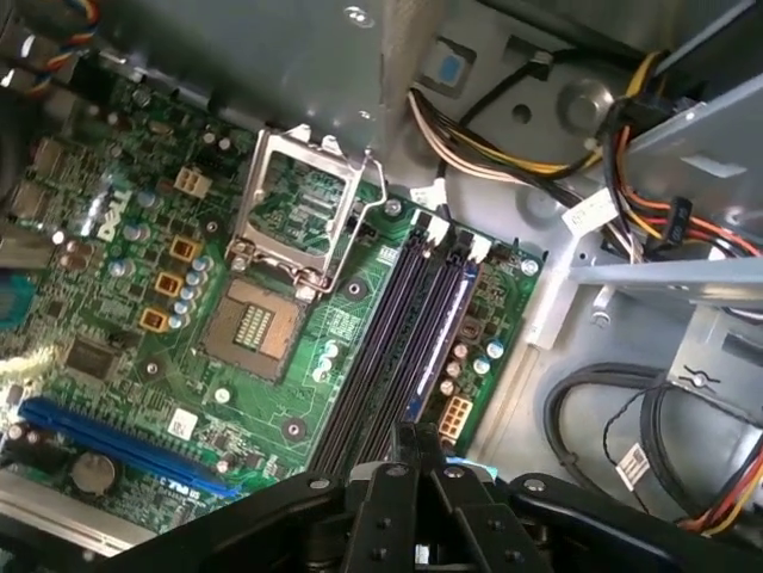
Question: More than 8 cm wide: is that true of the open CPU socket?
Answer: No

Question: Report the depth value at the ram. Measure in centimeters. Roughly is fine.
Answer: Around 22 cm

Question: From this vantage point, how far off is the green motherboard? Measure in centimeters. Roughly is fine.
Answer: Around 23 cm

Question: How far is the open CPU socket from where the picture was taken? Measure in centimeters. Roughly is fine.
Answer: Around 23 cm

